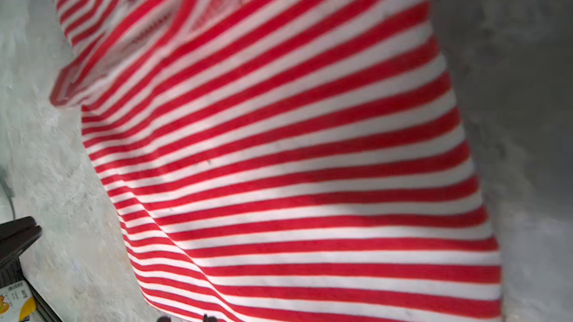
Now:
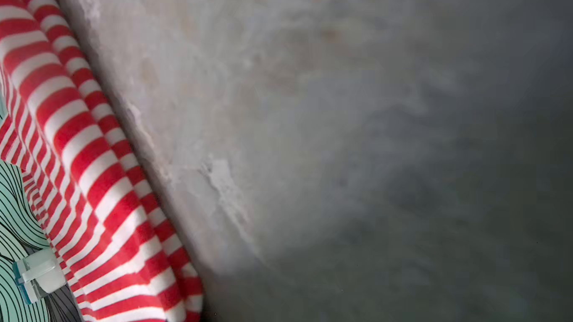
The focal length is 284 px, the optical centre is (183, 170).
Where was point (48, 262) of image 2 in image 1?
out of view
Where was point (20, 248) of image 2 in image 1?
out of view
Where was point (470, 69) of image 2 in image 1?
out of view
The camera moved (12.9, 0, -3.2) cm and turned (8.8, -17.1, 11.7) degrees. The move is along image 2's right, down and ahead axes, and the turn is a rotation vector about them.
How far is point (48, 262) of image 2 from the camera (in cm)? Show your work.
Match in image 1: out of view, so can't triangulate
Depth ≈ 57.3 cm
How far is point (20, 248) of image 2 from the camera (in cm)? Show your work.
Match in image 1: out of view, so can't triangulate
Depth ≈ 64.5 cm
